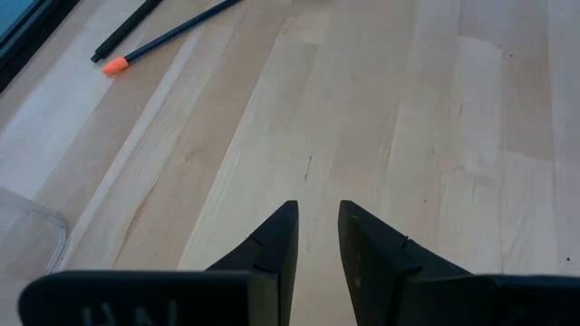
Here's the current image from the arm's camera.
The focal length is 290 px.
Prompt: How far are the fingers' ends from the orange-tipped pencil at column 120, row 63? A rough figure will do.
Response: Looks like 29 centimeters.

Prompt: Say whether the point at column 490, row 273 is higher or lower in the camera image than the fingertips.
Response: In the camera image, the point at column 490, row 273 appears lower than the fingertips.

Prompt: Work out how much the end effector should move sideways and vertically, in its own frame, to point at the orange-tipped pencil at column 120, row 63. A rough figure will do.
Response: Shift 19 centimeters to the left and 5 centimeters up.

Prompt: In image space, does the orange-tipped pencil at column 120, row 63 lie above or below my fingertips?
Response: In the image, the orange-tipped pencil at column 120, row 63 is above the fingertips.

